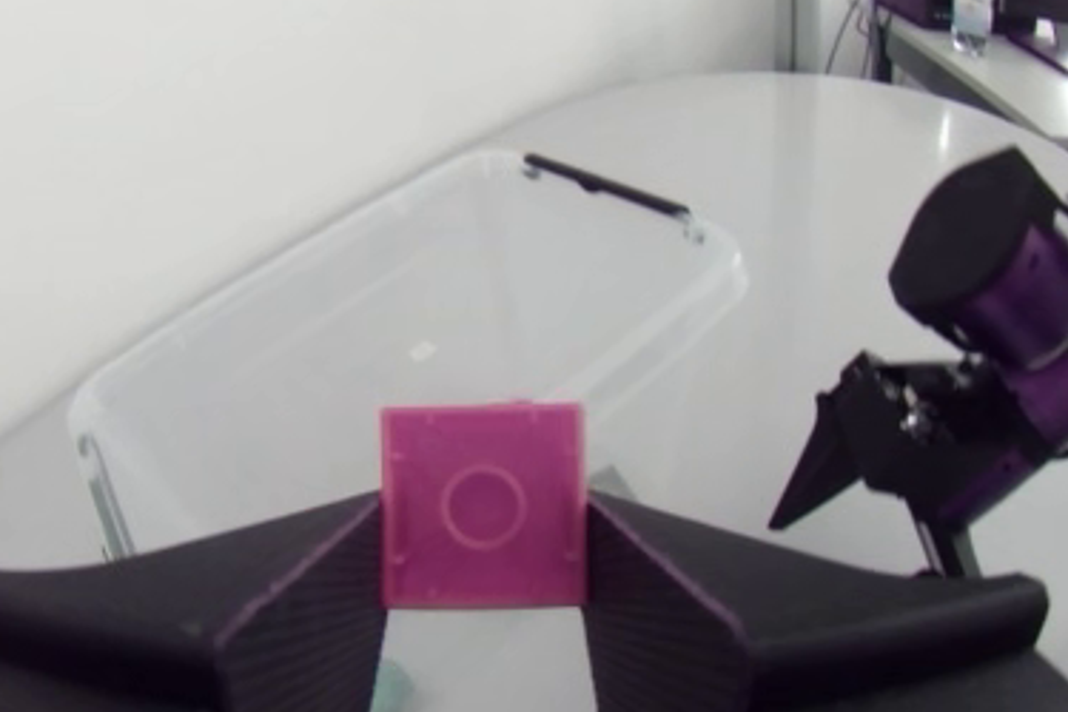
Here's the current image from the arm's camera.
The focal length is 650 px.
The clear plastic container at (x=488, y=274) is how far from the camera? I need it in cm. About 40.0 centimetres.
